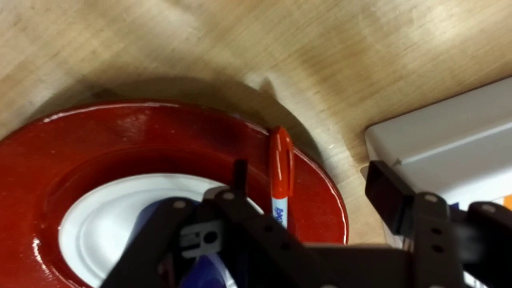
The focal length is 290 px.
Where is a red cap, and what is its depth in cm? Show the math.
Position in the image: (282, 163)
Edge pixels: (269, 162), (293, 162)
Span in the image = 293 - 269 = 24 px
Physical span ≈ 1.4 cm
Distance from the camera = focal length * physical span / span in the image = 290 * 1.4 / 24 = 16.9 cm
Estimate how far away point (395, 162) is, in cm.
15.5
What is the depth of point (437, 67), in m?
0.169
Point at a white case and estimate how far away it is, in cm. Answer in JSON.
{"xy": [452, 135], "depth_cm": 15.2}
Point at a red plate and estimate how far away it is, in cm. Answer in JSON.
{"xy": [120, 124], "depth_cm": 15.2}
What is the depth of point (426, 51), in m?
0.163
